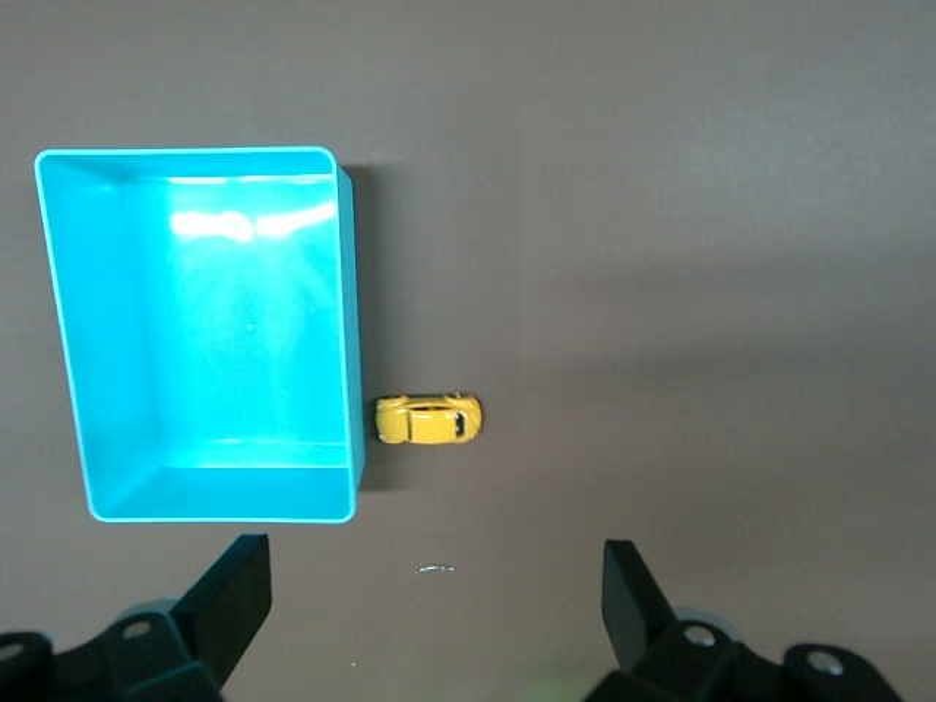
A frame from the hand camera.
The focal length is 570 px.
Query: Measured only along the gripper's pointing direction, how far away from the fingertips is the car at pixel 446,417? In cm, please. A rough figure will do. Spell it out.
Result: thirty-nine centimetres
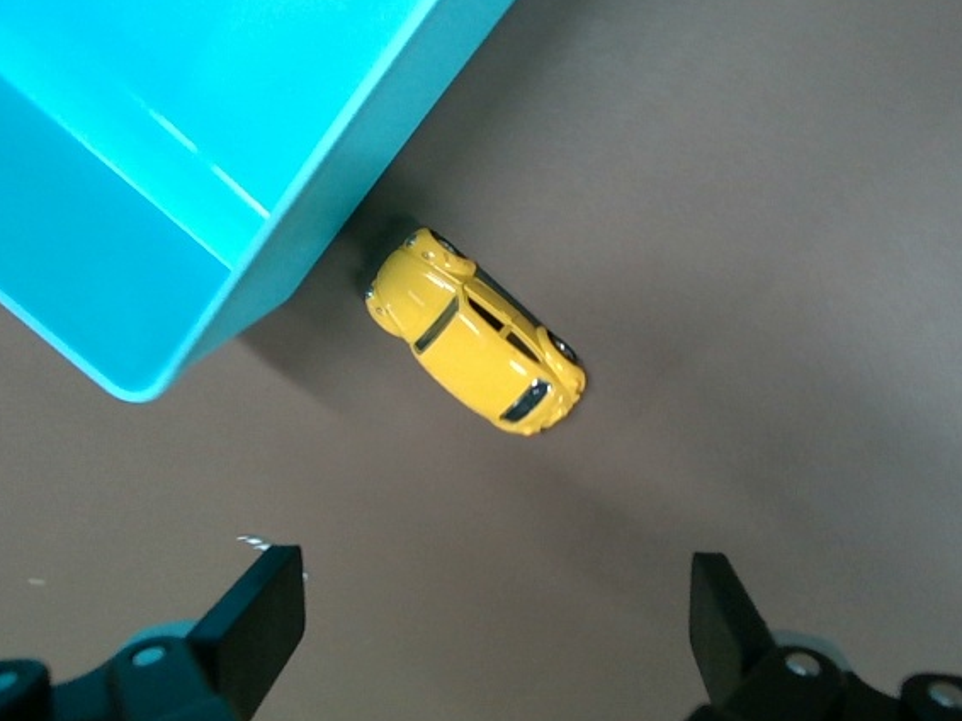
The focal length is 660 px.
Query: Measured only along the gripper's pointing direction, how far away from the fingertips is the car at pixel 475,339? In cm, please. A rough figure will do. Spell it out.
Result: twelve centimetres
